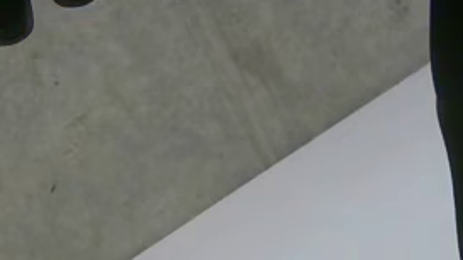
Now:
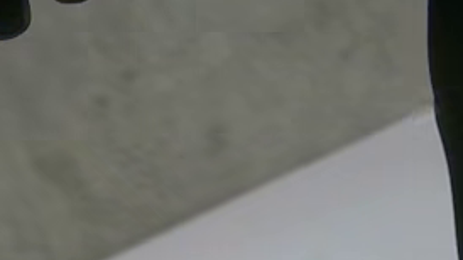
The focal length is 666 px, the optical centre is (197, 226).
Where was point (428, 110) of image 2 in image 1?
out of view
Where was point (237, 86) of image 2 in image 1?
out of view
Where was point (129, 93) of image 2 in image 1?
out of view
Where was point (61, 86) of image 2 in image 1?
out of view
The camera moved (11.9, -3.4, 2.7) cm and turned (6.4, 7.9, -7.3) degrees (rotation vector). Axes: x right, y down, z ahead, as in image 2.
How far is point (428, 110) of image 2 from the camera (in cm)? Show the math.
In image 1: out of view, so can't triangulate
Estimated depth ≈ 85.6 cm
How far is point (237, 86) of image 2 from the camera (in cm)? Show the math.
In image 1: out of view, so can't triangulate
Estimated depth ≈ 74.2 cm
